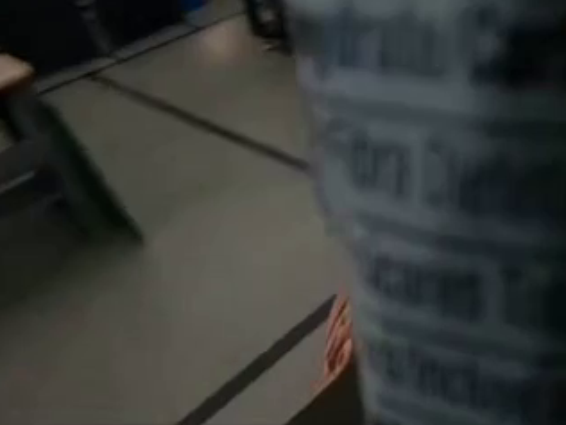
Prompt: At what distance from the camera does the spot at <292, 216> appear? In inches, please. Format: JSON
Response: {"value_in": 107.8}

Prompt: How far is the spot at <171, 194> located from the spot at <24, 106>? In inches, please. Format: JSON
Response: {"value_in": 33.7}

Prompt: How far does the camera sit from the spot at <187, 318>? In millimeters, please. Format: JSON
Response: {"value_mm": 2320}

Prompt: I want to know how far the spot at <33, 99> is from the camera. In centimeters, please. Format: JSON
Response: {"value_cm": 250.8}

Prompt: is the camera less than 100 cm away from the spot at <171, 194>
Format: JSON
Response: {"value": false}

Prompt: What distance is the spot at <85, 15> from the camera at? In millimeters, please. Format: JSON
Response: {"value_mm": 4632}

